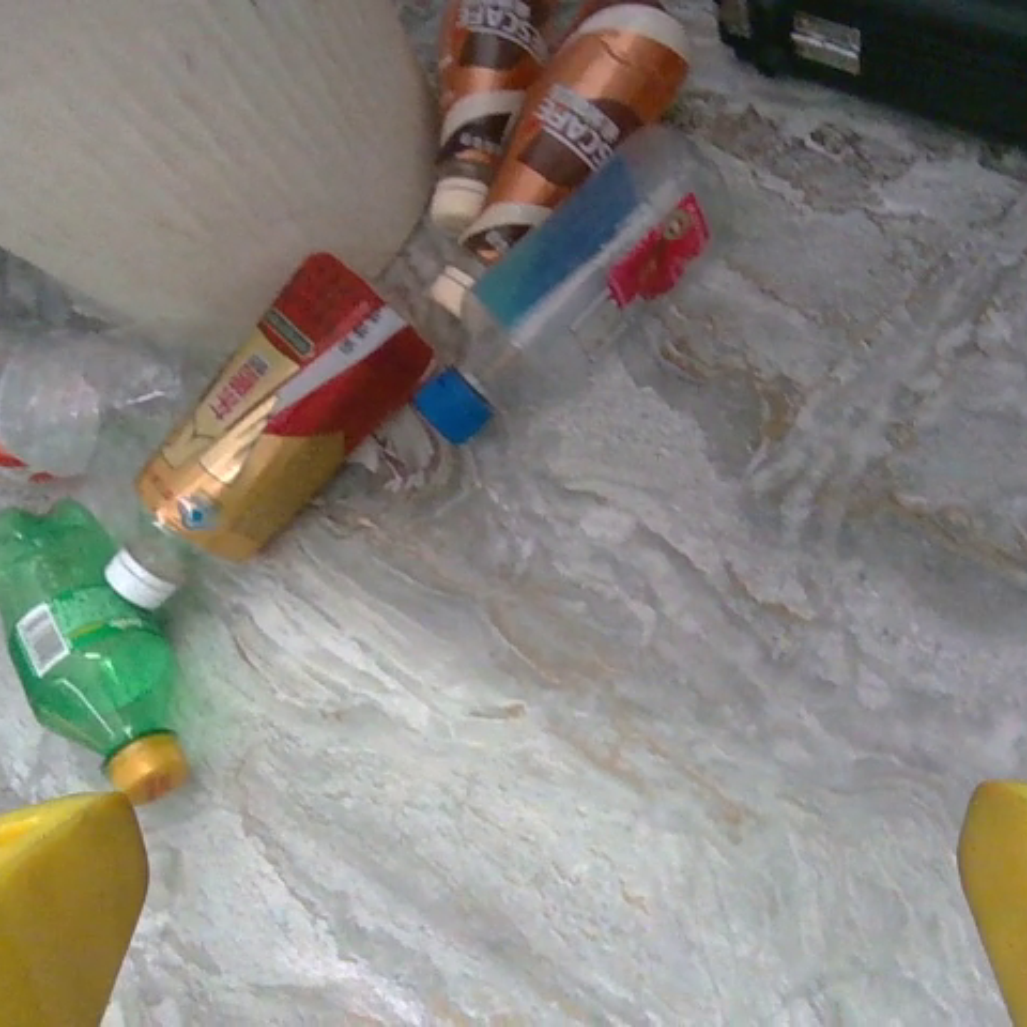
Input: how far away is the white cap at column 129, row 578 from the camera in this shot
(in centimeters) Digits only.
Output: 38.2
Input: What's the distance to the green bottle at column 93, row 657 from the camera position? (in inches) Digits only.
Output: 14.3
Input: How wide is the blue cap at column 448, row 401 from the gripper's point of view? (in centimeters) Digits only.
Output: 3.1
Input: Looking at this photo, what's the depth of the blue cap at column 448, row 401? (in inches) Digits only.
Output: 14.3
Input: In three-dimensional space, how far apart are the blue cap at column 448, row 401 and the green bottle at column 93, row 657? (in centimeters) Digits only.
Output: 19.2
